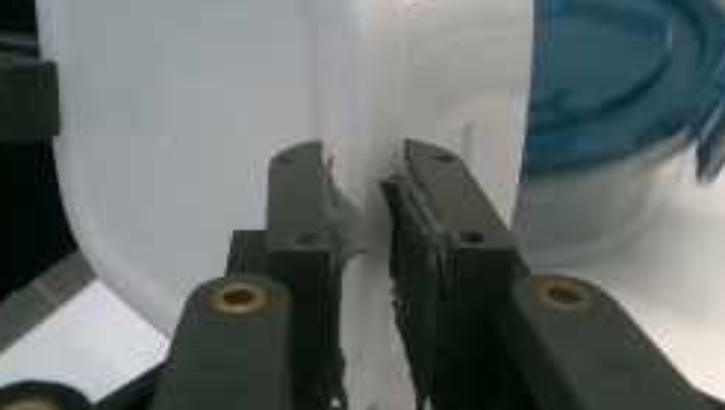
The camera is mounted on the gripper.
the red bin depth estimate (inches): Red bin not visible.
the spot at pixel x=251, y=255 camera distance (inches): 3.3
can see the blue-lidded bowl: YES.
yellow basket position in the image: Yellow basket not visible.
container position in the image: x=195, y=57
